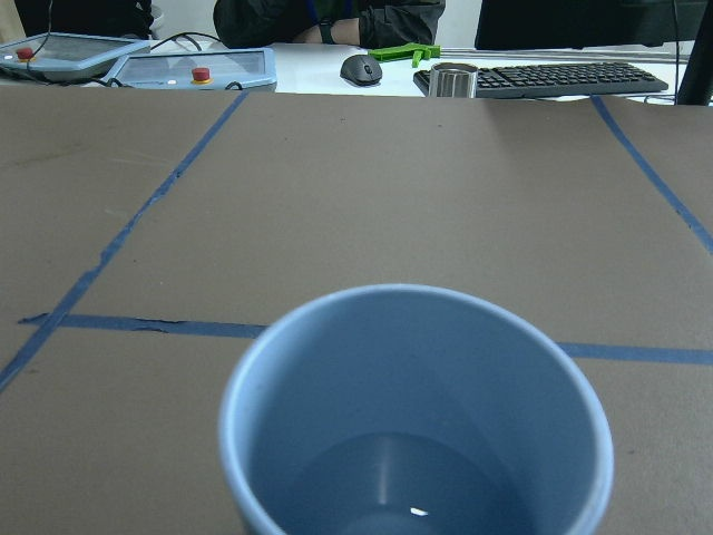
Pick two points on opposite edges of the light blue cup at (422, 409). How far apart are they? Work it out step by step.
Physical size ≈ 8.1 cm
Edge pixels: (220, 409), (603, 409)
Size in pixels = 603 - 220 = 383 px
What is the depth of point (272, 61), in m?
0.97
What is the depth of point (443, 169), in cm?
44.3
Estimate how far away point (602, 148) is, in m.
0.48
